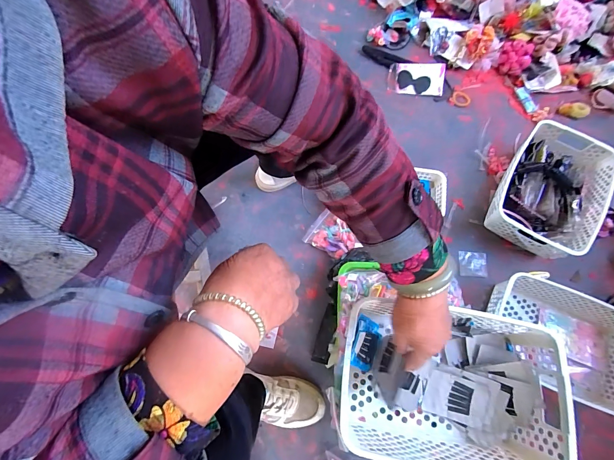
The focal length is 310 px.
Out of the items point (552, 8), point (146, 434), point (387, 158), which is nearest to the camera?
point (146, 434)

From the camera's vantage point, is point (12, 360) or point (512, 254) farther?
point (512, 254)

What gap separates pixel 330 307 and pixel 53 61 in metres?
0.62

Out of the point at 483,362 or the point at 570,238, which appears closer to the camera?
the point at 483,362

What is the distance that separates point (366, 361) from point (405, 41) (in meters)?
0.89

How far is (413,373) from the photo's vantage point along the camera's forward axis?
467 millimetres

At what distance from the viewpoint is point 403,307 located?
14.12 inches

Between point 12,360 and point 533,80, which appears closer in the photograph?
point 12,360

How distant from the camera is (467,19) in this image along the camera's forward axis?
88.6cm

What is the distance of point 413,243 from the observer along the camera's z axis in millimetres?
315

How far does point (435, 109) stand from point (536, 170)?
0.29 metres

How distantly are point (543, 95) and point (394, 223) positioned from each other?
88.4 centimetres

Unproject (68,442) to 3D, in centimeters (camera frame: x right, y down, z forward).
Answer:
(-14.7, 13.1, 19.2)

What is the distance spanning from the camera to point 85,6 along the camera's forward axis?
0.13 m

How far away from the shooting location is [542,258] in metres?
0.74

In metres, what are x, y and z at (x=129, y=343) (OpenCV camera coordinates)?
(-0.134, 0.085, 0.235)

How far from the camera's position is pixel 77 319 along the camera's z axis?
7.72 inches

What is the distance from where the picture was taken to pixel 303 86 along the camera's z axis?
0.743ft

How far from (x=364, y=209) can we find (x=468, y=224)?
0.57 m

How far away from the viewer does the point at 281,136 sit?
246 millimetres

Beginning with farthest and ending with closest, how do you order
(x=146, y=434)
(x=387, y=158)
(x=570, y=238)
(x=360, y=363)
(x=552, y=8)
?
(x=552, y=8) → (x=570, y=238) → (x=360, y=363) → (x=387, y=158) → (x=146, y=434)

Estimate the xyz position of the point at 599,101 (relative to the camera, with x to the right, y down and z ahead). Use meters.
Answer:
(0.795, -0.350, 0.849)

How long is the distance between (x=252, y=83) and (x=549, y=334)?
495mm
